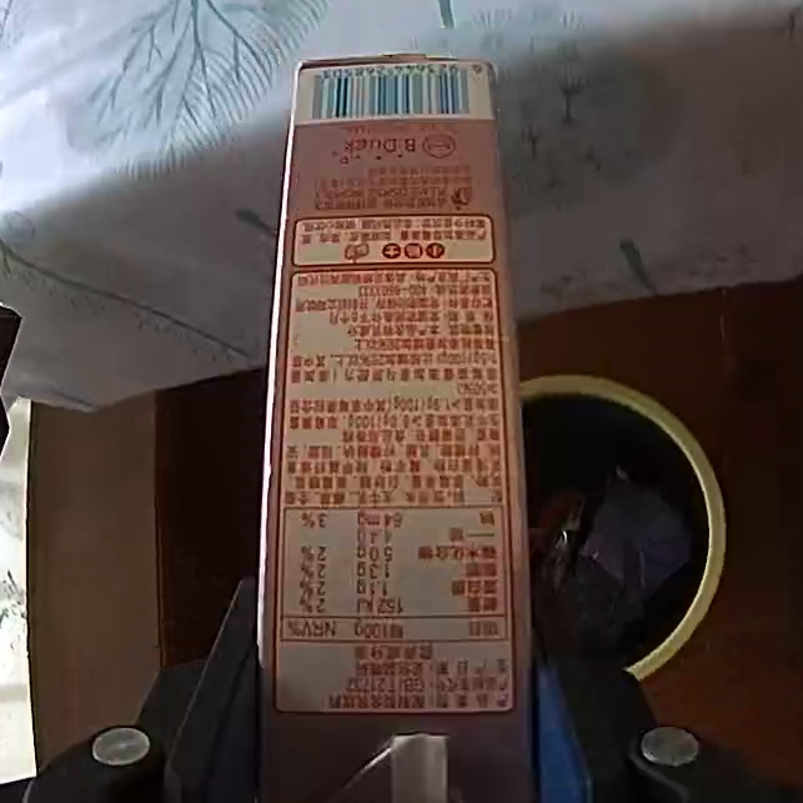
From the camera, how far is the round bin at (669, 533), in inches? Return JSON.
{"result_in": 25}
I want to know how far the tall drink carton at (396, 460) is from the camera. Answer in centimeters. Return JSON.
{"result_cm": 11}
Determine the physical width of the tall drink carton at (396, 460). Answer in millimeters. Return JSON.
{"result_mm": 37}
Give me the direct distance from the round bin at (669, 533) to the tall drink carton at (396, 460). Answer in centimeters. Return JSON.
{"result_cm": 60}
